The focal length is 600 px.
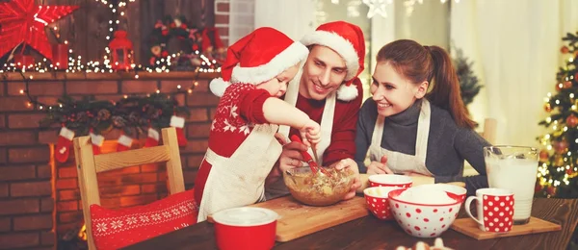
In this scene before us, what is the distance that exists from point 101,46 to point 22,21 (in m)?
0.44

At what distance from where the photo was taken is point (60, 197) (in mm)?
3406

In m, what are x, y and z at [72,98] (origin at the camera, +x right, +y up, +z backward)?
(-1.14, 0.14, -3.14)

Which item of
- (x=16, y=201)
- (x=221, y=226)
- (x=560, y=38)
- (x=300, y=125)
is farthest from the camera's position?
(x=560, y=38)

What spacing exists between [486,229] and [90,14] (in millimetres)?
2744

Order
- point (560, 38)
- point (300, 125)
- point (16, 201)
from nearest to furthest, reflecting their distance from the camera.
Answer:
point (300, 125), point (16, 201), point (560, 38)

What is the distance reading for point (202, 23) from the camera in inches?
142

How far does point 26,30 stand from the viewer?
317 cm

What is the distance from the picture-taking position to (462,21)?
13.1 feet

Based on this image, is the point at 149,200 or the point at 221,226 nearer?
the point at 221,226

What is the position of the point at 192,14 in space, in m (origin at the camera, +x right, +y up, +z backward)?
(-0.58, 0.66, -3.57)

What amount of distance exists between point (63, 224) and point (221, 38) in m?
1.42

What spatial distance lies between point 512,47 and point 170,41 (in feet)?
7.27

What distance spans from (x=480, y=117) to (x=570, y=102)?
650 millimetres

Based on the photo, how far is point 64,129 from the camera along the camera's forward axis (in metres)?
3.12

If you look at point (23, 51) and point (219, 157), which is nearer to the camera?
point (219, 157)

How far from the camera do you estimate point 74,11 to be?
3330 mm

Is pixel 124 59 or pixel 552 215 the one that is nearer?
pixel 552 215

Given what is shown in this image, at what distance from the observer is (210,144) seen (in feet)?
5.46

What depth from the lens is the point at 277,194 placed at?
2.14 meters

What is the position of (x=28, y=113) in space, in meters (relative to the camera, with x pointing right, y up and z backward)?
(-1.37, 0.06, -3.13)

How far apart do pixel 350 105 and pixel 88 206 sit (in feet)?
3.15

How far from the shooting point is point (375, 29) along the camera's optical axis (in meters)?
3.88
